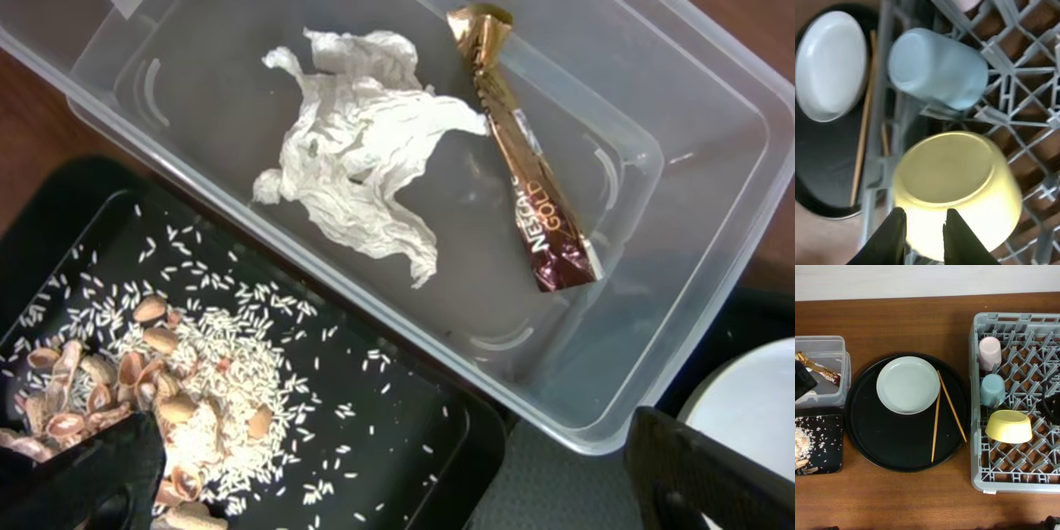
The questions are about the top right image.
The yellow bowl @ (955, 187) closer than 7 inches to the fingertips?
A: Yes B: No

A

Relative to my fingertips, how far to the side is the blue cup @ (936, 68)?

right 0.4 inches

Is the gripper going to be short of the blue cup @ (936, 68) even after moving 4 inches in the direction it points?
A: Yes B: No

A

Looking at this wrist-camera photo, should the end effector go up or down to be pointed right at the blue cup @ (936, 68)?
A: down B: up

B

